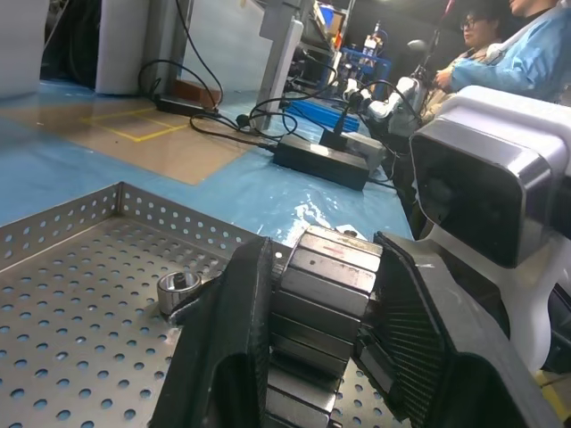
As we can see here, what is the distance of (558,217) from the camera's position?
102mm

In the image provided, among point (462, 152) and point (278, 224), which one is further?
point (278, 224)

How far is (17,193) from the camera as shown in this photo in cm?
36.6

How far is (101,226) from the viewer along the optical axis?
355 millimetres

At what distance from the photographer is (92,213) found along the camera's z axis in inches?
13.68

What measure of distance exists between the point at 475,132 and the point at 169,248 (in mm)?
309

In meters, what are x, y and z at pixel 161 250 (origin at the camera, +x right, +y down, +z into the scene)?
(-0.122, 0.033, 0.349)

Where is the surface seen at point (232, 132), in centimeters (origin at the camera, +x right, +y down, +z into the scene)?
(-12.9, -21.5, 88.7)

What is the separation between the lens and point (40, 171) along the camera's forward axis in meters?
0.427

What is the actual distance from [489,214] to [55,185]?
445 mm

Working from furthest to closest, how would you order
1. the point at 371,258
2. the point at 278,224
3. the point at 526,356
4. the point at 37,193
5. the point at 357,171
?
the point at 357,171, the point at 278,224, the point at 37,193, the point at 526,356, the point at 371,258

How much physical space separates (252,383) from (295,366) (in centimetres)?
3.2

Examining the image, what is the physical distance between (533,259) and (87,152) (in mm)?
559

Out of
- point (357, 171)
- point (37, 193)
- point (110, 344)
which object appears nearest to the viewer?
point (110, 344)

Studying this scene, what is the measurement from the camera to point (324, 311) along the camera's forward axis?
82 millimetres

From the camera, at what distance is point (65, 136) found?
0.548m

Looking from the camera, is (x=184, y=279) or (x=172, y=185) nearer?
(x=184, y=279)

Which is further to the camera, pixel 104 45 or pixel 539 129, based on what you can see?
pixel 104 45

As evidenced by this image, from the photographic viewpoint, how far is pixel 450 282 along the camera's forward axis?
2.81 inches

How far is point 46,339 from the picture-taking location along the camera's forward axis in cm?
22.5

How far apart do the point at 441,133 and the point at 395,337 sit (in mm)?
70

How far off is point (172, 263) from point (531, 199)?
30.1 cm

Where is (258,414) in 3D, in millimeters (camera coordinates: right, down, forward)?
(-5, 36, 63)
